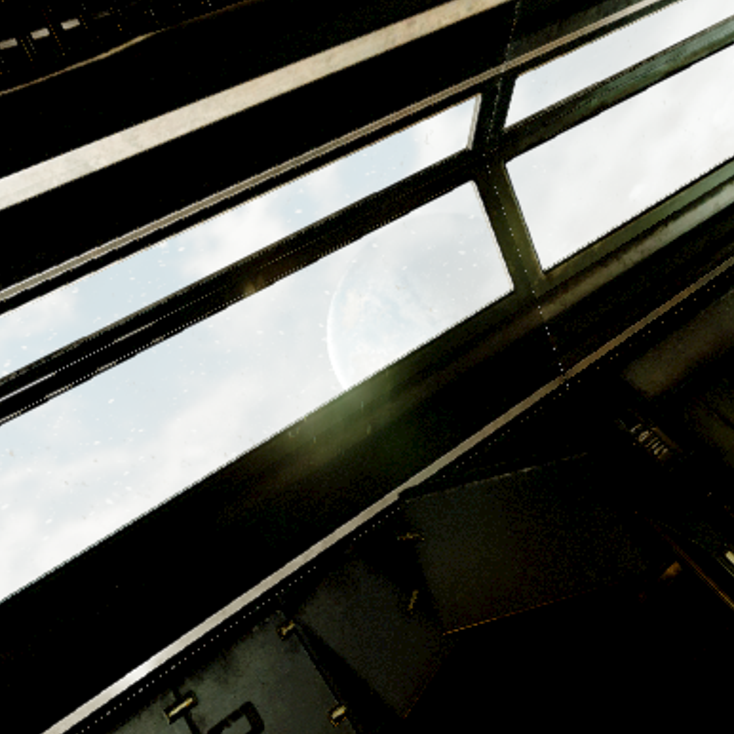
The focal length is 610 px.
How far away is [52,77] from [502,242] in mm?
2087

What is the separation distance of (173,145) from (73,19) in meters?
0.40

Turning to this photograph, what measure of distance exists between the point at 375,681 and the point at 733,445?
82.6 inches

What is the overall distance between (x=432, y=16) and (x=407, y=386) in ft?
4.90

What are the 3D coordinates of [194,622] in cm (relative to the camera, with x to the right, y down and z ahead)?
(-72, 105, 249)

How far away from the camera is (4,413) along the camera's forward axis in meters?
2.11

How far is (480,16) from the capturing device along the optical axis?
2233 mm

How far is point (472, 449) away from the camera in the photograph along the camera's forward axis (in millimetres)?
3029

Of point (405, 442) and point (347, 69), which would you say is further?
point (405, 442)

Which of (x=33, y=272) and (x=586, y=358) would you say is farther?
(x=586, y=358)

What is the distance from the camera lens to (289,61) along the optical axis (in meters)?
1.86

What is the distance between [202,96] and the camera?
176 centimetres

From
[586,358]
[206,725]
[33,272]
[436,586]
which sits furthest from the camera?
[586,358]

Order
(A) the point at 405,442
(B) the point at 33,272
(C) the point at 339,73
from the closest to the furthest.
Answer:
(B) the point at 33,272 → (C) the point at 339,73 → (A) the point at 405,442

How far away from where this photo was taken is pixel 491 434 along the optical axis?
3.07 metres

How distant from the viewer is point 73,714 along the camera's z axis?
2314mm

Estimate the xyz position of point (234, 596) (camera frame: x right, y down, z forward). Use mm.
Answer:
(-565, 966, 2558)

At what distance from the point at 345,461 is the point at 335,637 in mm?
730

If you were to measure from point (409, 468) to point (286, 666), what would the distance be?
100 cm

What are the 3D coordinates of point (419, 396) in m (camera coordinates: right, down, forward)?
(0.24, 0.13, 2.86)

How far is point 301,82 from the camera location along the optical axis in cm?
195

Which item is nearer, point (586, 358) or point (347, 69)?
point (347, 69)

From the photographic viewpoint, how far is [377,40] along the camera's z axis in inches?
79.5
